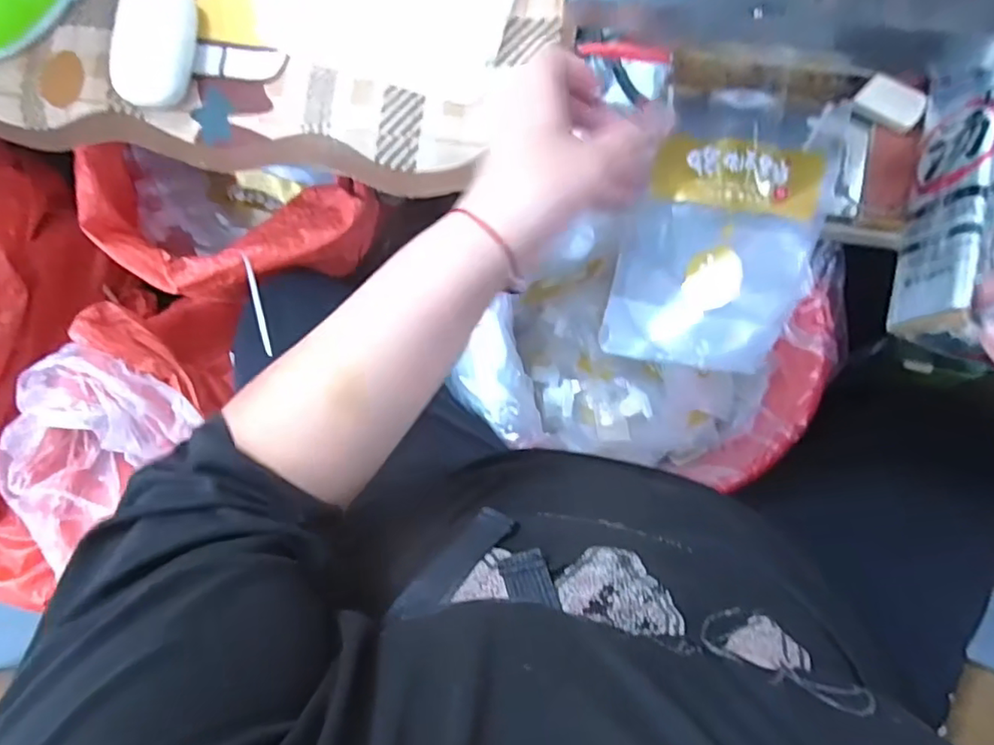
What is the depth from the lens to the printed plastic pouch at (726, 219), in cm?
37.4
